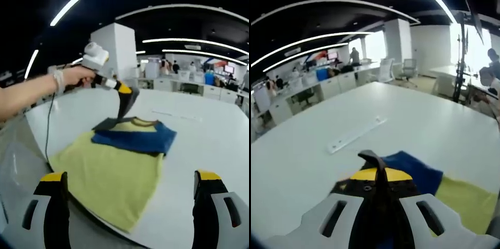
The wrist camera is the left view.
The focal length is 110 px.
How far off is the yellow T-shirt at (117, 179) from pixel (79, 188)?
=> Around 106 mm, point to point.
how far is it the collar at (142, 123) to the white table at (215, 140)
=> approx 341 mm
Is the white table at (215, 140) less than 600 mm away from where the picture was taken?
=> yes
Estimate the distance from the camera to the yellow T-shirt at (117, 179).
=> 260 mm from the camera.
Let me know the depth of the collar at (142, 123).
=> About 513 mm.
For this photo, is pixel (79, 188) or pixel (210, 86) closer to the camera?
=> It's pixel (79, 188).
